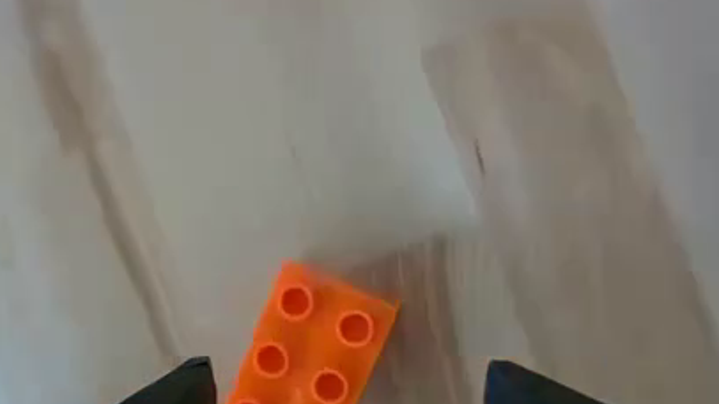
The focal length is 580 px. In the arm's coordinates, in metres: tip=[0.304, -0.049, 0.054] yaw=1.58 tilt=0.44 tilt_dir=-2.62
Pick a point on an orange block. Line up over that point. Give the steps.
Orange block: at (300, 394)
Where the gripper would land: (371, 365)
Error right in the picture ≈ -0.018 m
Error up in the picture ≈ -0.008 m
Picture right, in the arm's axes = (cos(yaw), sin(yaw)) = (cos(1.58), sin(1.58)) = (-0.009, 1.000)
Picture up, in the arm's axes = (-sin(yaw), cos(yaw)) = (-1.000, -0.009)
Move = error right × picture right + error up × picture up = -0.018 × (-0.009, 1.000) + (-0.008) × (-1.000, -0.009) = (0.008, -0.018) m
Goal = tip + move = (0.304, -0.049) + (0.008, -0.018) = (0.312, -0.067) m
Distance to move = √(0.008² + (-0.018)²) = 0.01970 m
Lined up before the move (within 0.02 m)? 0.01970 < 0.02, so yes
